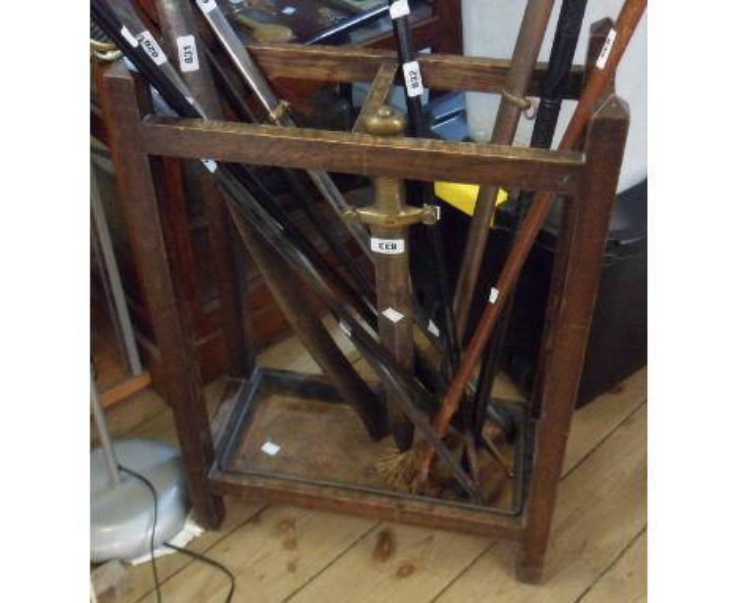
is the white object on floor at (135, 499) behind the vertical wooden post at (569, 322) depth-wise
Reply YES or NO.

YES

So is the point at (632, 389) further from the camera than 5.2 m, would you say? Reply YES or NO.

NO

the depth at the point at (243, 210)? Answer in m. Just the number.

1.67

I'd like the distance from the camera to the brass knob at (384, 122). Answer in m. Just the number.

1.48

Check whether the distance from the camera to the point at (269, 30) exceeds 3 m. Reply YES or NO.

NO

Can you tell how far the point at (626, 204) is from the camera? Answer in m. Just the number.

2.00

